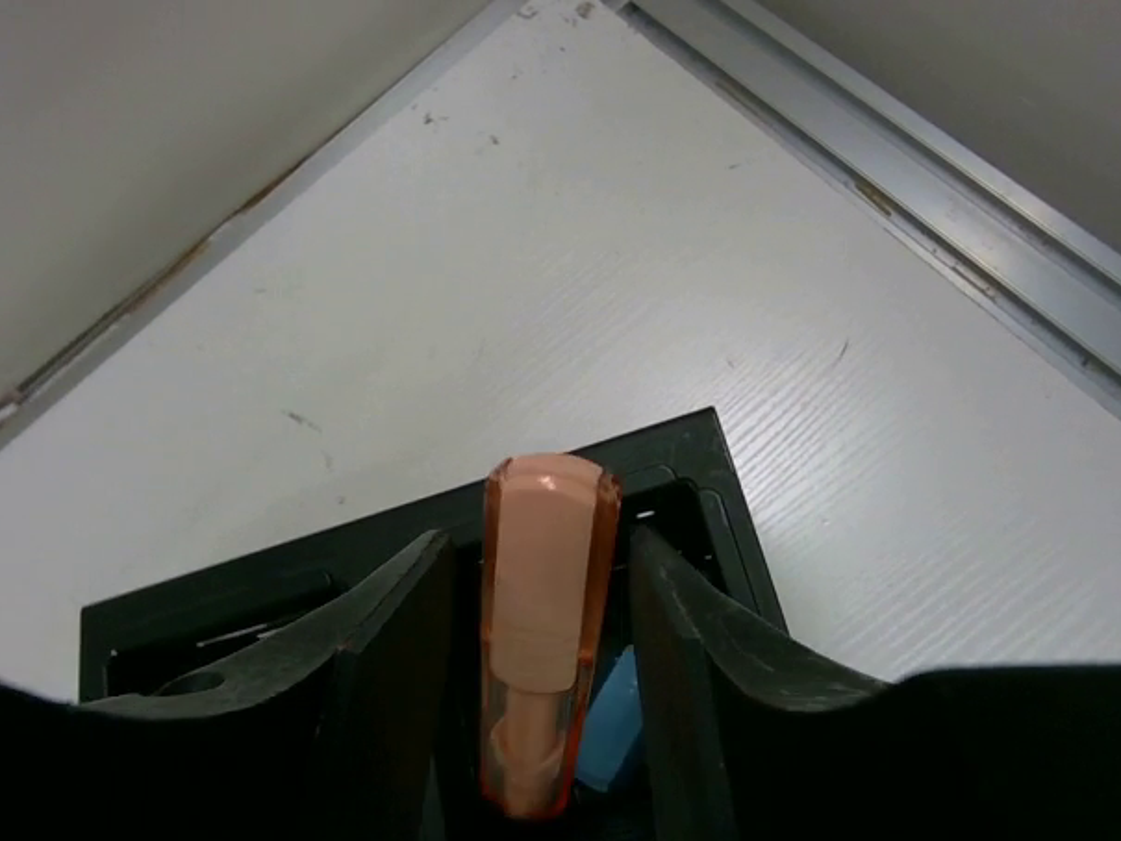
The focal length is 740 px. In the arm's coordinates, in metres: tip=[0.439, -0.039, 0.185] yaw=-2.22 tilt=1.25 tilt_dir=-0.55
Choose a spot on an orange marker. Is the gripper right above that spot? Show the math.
Orange marker: pixel (551, 621)
Where the gripper would land: (541, 544)
Offset right in the image ≈ 0.002 m
Offset up in the image ≈ -0.015 m
Image right, in the arm's axes = (cos(yaw), sin(yaw)) = (cos(-2.22), sin(-2.22)) = (-0.605, -0.797)
Image up, in the arm's axes = (-sin(yaw), cos(yaw)) = (0.797, -0.605)
Move = offset right · image right + offset up · image up = 0.002 · (-0.605, -0.797) + (-0.015) · (0.797, -0.605) = (-0.013, 0.007) m
Goal = tip + move = (0.439, -0.039) + (-0.013, 0.007) = (0.426, -0.032) m
Distance to move = √((-0.013)² + 0.007²) = 0.015 m
Lined up (within 0.02 m)? 0.015 < 0.02, so yes
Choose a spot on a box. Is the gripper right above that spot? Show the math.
Box: pixel (249, 601)
Where the gripper would land: (541, 544)
Offset right in the image ≈ -0.087 m
Offset up in the image ≈ -0.003 m
Image right, in the arm's axes = (cos(yaw), sin(yaw)) = (cos(-2.22), sin(-2.22)) = (-0.605, -0.797)
Image up, in the arm's axes = (-sin(yaw), cos(yaw)) = (0.797, -0.605)
Move = offset right · image right + offset up · image up = -0.087 · (-0.605, -0.797) + (-0.003) · (0.797, -0.605) = (0.050, 0.071) m
Goal = tip + move = (0.439, -0.039) + (0.050, 0.071) = (0.489, 0.032) m
Distance to move = √(0.050² + 0.071²) = 0.087 m
Lined up (within 0.02 m)? 0.087 ≥ 0.02, so no
